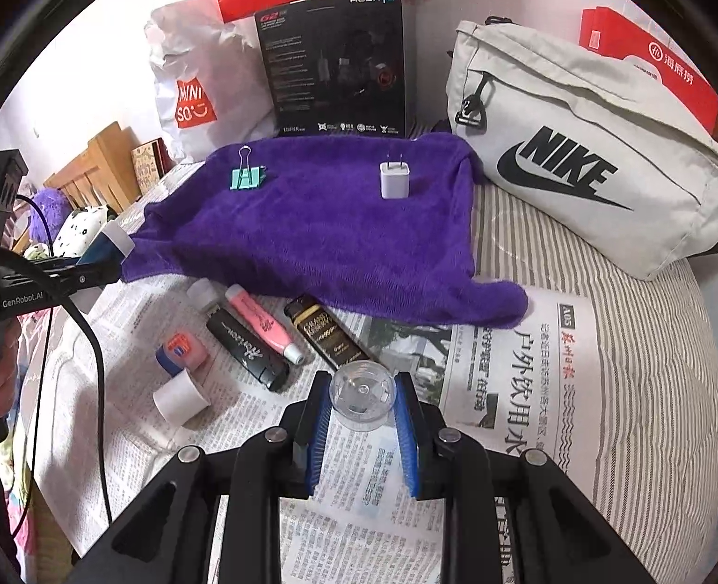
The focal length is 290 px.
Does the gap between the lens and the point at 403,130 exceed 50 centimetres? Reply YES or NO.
NO.

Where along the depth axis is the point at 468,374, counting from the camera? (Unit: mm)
~166 millimetres.

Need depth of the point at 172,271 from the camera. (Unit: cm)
~24.7 centimetres.

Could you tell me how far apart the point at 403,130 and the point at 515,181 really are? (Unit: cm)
~18.9 centimetres.

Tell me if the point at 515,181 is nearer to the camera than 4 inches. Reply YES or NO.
NO.

